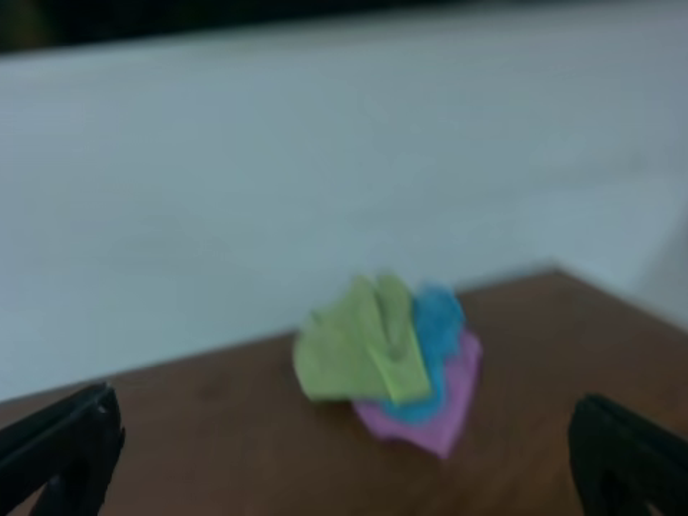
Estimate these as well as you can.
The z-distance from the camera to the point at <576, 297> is 23.7 inches.
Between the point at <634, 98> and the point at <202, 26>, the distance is 23.9 inches.
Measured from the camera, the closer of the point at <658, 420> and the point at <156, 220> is the point at <658, 420>.
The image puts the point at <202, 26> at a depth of 20.1 inches.
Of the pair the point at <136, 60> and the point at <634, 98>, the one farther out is the point at <634, 98>.
